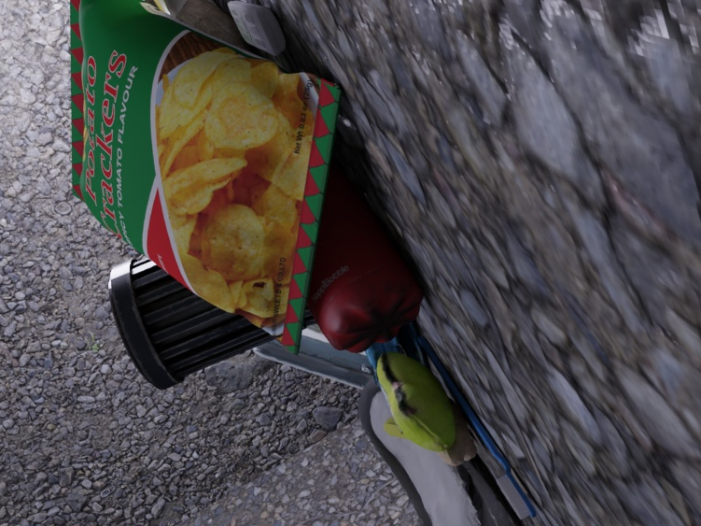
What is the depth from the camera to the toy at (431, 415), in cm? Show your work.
Edge pixels: (383, 353), (458, 465)
True size across the view ~ 11.1 cm
Size in pixels = sqrt((458 - 383)**2 + (465 - 353)**2) = 135 px
Focal length ~ 860 px
Distance = focal length * true size / size in pixels = 860 * 11.1 / 135 = 70.7 cm
